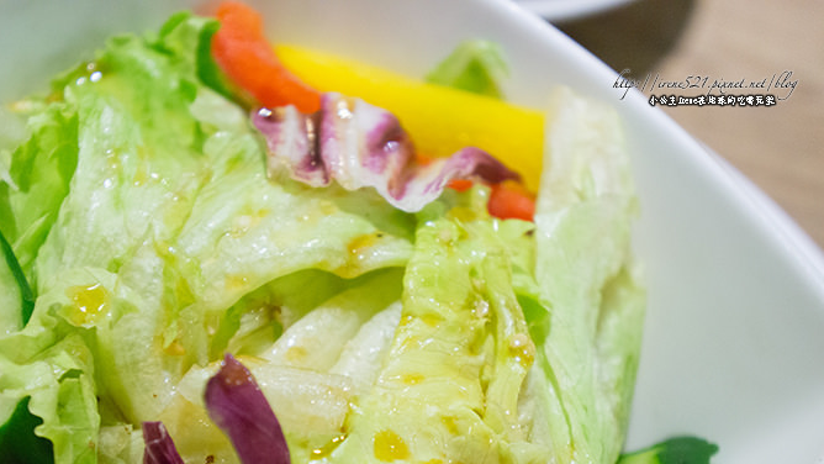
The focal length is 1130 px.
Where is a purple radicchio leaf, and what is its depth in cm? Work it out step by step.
Position in the image: (365, 152)
Edge pixels: (254, 125), (518, 179)
Apparent span = √((518 - 254)² + (179 - 125)²) = 269 px
True span ≈ 5.1 cm
Depth = focal length · true span / apparent span = 1130 · 5.1 / 269 = 21.4 cm
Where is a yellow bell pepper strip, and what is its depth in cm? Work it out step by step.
Position in the image: (431, 111)
Edge pixels: (275, 49), (542, 153)
Apparent span = √((542 - 275)² + (153 - 49)²) = 287 px
True span ≈ 6.0 cm
Depth = focal length · true span / apparent span = 1130 · 6.0 / 287 = 23.6 cm
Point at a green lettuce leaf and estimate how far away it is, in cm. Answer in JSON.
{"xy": [587, 319], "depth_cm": 21.3}
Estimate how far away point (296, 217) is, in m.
0.202
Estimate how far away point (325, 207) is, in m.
0.205
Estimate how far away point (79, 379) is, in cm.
17.6
